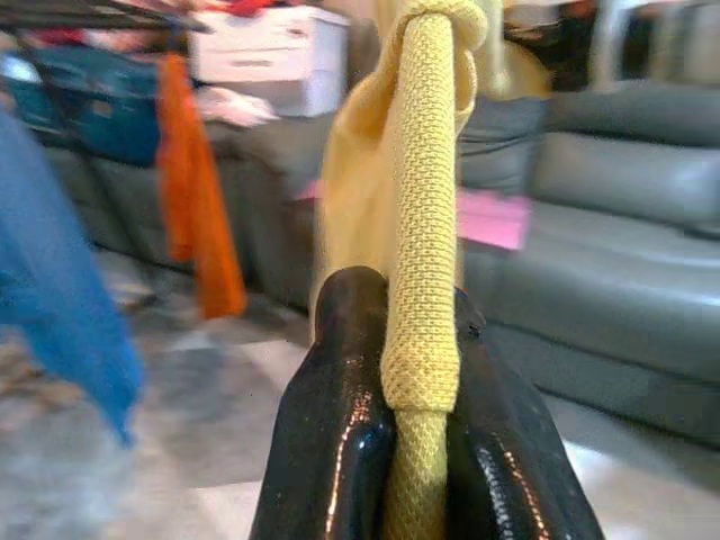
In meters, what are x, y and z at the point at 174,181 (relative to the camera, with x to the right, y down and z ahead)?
(-0.421, -0.195, 1.017)

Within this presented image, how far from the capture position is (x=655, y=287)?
950 mm

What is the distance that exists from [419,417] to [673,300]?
109.0 centimetres

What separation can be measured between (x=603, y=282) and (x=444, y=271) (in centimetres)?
104.3

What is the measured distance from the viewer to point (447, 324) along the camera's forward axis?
6.2 centimetres

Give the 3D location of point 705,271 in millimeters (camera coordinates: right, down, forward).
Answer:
(775, 8, 1008)

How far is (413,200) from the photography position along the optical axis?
6.7 cm

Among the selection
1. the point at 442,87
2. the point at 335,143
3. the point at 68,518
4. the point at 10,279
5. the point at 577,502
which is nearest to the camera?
the point at 577,502

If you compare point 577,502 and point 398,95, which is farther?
point 398,95

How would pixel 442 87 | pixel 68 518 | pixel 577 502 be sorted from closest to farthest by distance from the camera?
pixel 577 502, pixel 442 87, pixel 68 518

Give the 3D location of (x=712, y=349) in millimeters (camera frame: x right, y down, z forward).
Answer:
(733, 170, 934)

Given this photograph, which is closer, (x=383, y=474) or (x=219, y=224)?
(x=383, y=474)

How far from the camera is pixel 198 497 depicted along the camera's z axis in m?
0.936

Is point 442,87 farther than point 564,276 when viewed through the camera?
No

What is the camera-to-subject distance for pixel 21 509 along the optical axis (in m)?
0.902

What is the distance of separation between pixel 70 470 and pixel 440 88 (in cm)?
119.0

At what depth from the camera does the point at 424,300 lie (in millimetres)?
62

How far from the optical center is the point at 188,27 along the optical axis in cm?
96.3

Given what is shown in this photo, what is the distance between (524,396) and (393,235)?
2.9cm

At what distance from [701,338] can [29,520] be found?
140.5 centimetres

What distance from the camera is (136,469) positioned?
975 mm

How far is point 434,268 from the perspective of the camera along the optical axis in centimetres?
6.4

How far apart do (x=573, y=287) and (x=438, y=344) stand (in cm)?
103.2
